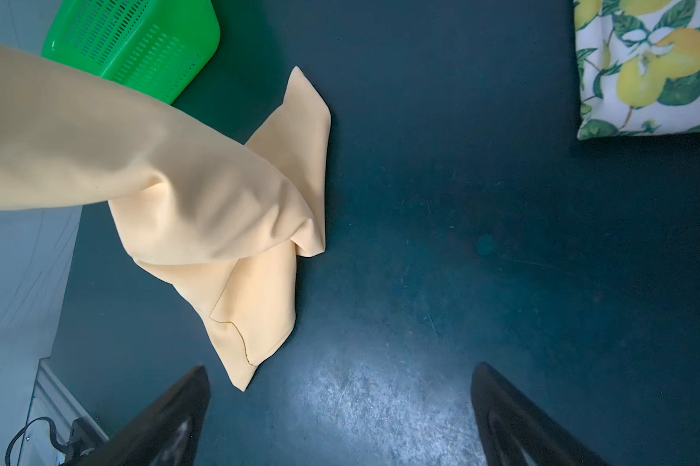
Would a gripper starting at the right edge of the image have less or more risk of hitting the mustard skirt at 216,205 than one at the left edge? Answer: less
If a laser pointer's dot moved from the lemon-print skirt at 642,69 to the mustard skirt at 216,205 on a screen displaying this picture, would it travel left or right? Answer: left
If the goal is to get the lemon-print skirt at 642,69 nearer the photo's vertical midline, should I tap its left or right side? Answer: right
